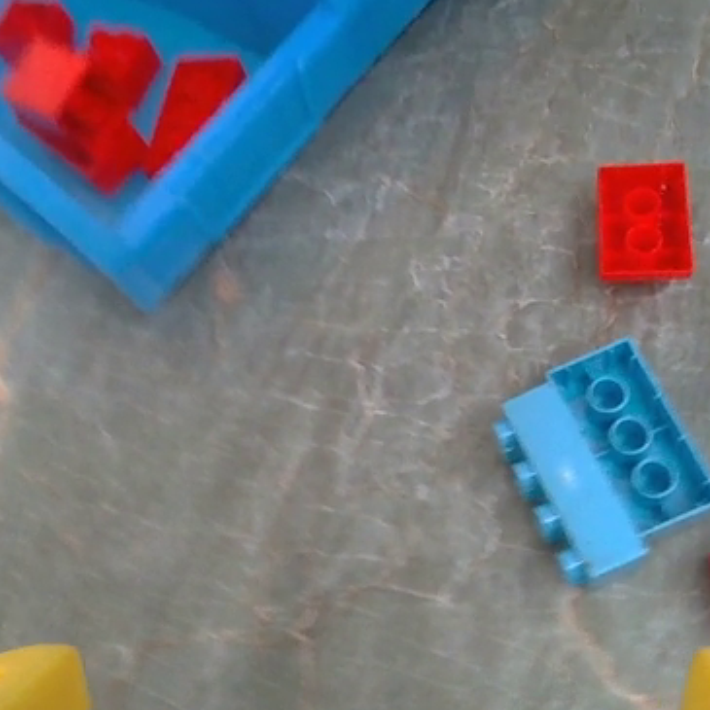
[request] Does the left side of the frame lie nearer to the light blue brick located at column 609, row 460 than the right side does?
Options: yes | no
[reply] no
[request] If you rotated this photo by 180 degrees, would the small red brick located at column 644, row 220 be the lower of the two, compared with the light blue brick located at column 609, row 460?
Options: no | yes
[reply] yes
